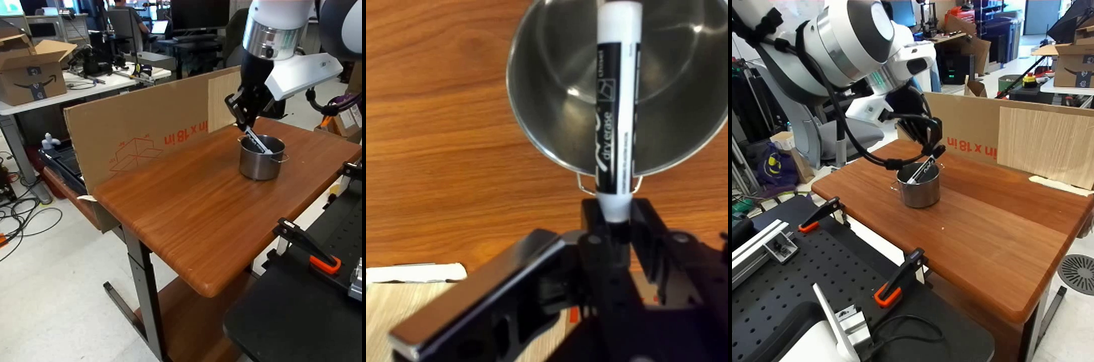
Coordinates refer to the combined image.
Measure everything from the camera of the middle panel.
Estimate the distance from the camera to the grey metal pot near 677,116. Tell me briefly.
Answer: About 182 mm from the camera.
please estimate depth for the point at 695,192
Tell me briefly.
Answer: Approximately 255 mm.
Which is nearest the camera out of the point at 666,76 and the marker near 617,116? Tell me briefly.
Answer: The marker near 617,116, by the look of it.
